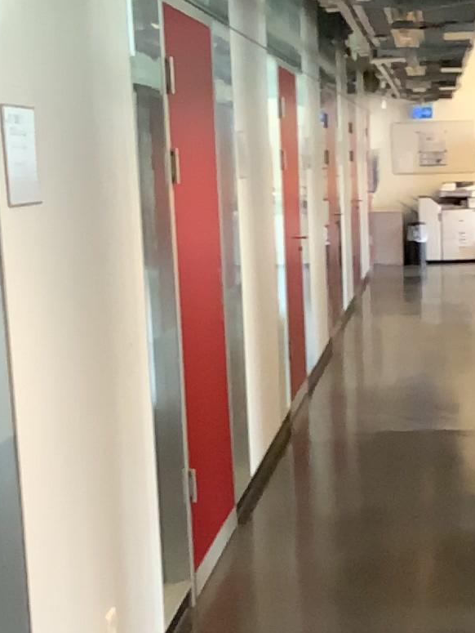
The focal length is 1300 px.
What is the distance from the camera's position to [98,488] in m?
3.52

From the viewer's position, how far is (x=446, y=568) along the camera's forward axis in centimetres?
478

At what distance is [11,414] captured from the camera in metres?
2.84

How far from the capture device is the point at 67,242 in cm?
330

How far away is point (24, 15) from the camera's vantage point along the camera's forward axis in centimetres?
298
